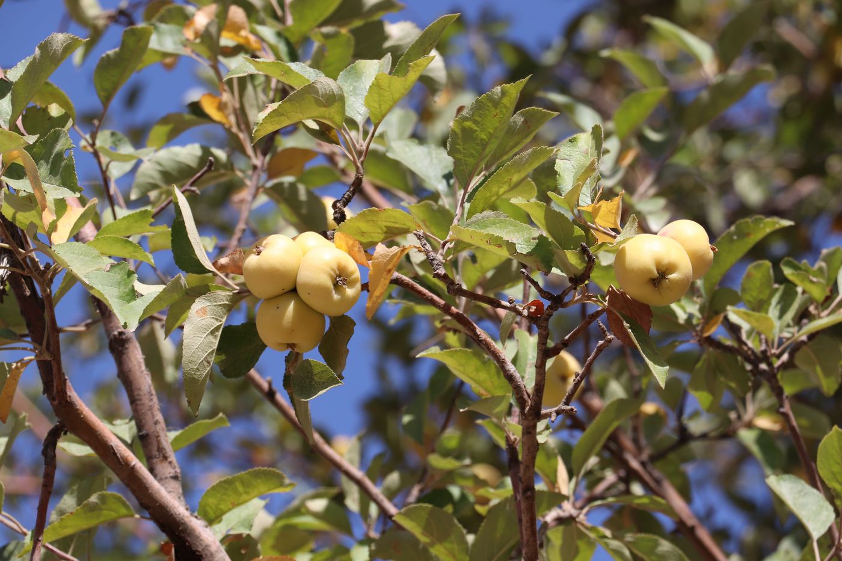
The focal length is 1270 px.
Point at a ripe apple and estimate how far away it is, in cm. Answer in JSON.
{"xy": [654, 269], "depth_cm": 68.6}
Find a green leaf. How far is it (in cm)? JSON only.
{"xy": [204, 341], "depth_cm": 72.5}
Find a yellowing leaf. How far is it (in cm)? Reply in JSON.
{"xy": [35, 184], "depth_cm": 73.0}
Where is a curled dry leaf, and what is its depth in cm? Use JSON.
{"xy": [382, 273], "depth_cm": 72.1}
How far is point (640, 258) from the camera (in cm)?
68.9
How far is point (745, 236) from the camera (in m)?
0.935
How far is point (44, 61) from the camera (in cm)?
75.1
